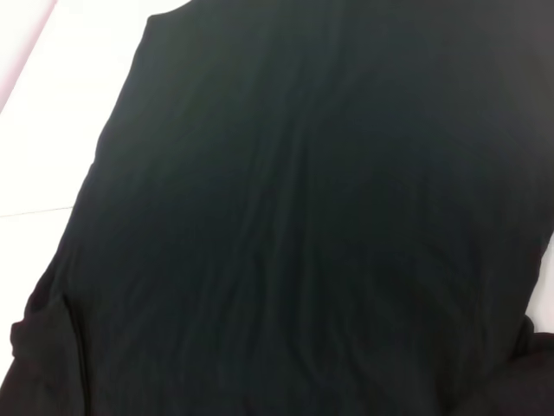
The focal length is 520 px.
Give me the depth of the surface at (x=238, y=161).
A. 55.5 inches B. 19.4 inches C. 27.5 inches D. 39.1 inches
B. 19.4 inches
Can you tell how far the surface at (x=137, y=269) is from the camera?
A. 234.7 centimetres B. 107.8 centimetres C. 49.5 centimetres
C. 49.5 centimetres
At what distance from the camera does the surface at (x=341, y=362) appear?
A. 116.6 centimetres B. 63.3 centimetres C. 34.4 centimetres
C. 34.4 centimetres
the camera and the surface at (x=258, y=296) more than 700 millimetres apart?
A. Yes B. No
B. No
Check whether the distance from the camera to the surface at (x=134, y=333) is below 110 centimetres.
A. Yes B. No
A. Yes
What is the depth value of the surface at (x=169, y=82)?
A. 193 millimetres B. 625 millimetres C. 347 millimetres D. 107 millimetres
B. 625 millimetres
